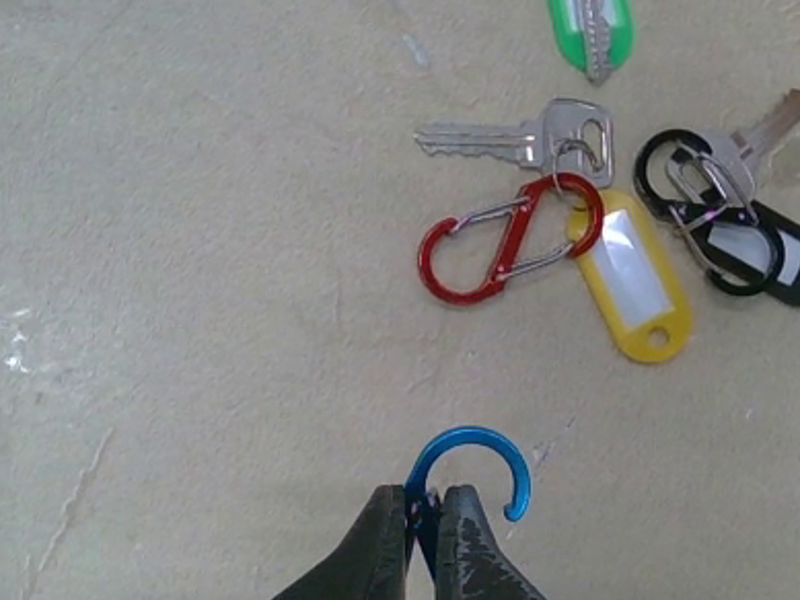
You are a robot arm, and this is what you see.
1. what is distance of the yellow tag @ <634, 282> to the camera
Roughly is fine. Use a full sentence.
In this image, the depth of the yellow tag @ <634, 282> is roughly 0.21 m.
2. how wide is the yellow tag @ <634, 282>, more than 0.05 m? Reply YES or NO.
NO.
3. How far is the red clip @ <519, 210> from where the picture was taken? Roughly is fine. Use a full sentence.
The scene depth at the red clip @ <519, 210> is 0.20 m.
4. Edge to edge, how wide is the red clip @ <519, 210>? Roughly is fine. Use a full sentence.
Measured across, the red clip @ <519, 210> comes to 0.02 m.
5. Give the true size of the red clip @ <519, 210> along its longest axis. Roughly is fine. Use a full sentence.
Measured end to end, the red clip @ <519, 210> is approximately 0.05 m.
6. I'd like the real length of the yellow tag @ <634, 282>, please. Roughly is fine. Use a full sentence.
The physical length of the yellow tag @ <634, 282> comes to roughly 0.04 m.
